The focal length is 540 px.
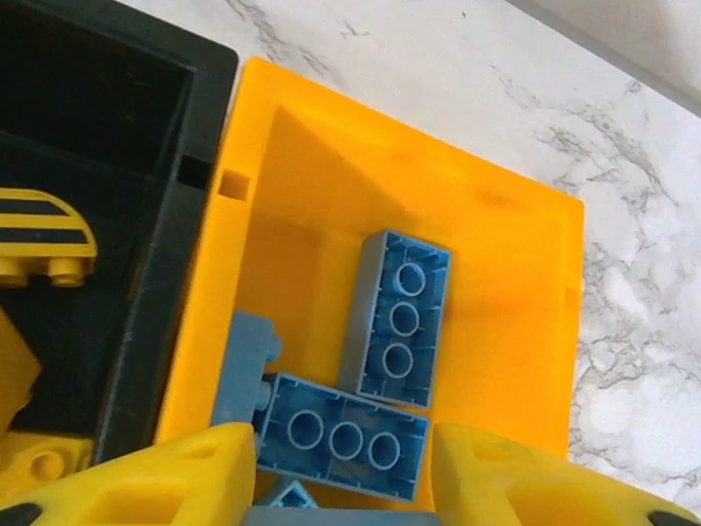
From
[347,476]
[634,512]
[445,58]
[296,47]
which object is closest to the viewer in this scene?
[634,512]

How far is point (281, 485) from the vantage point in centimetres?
16.2

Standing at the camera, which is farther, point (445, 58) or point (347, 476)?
point (445, 58)

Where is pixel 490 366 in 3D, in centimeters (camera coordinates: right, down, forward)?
(4.7, 3.5, 17.9)

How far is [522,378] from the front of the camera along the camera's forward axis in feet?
0.549

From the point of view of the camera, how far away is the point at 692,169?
1.163 feet

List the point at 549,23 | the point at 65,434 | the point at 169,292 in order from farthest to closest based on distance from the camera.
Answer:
1. the point at 549,23
2. the point at 65,434
3. the point at 169,292

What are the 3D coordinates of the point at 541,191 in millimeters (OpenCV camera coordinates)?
(61, -23, 175)

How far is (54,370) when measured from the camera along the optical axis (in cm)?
16.4

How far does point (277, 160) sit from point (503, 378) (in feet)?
0.325

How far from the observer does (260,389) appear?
0.168 metres

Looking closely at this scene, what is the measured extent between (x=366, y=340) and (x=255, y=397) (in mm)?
49

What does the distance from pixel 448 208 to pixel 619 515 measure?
0.128m

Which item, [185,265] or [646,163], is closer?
[185,265]

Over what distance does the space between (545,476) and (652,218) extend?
303mm

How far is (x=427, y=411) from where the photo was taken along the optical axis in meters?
0.201

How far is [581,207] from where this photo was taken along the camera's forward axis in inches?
7.12

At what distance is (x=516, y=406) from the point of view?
166mm

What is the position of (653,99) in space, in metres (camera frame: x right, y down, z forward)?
(0.194, -0.104, 0.349)

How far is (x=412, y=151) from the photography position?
0.507ft

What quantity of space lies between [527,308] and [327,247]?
81mm

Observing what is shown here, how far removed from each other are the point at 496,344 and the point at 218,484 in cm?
12.9
